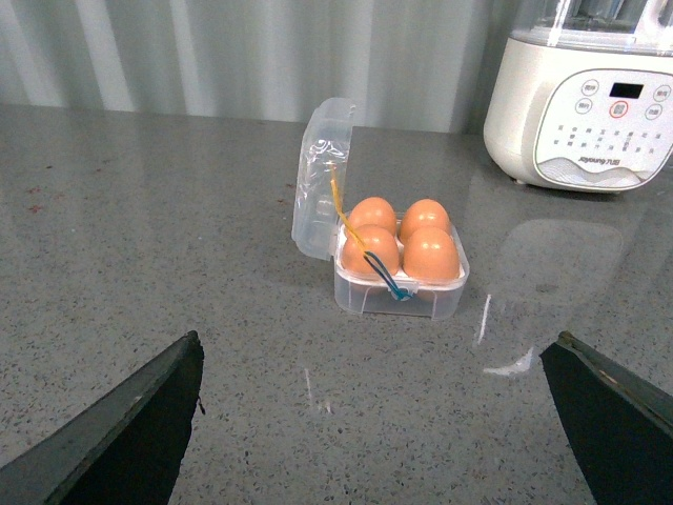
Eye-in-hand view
- Can you estimate how far the spot at 297,433 is from the spot at 92,73? Answer in inches.
- 30.6 inches.
- Tell me the distance from the camera to the spot at 92,73. Answer in inches.
- 28.9 inches.
- What's the additional depth of the spot at 40,169 compared with the spot at 297,433? Answer in inches.
- 11.5 inches.
- How far is the spot at 420,335 located from the spot at 40,169? Answer in inches.
- 20.1 inches.
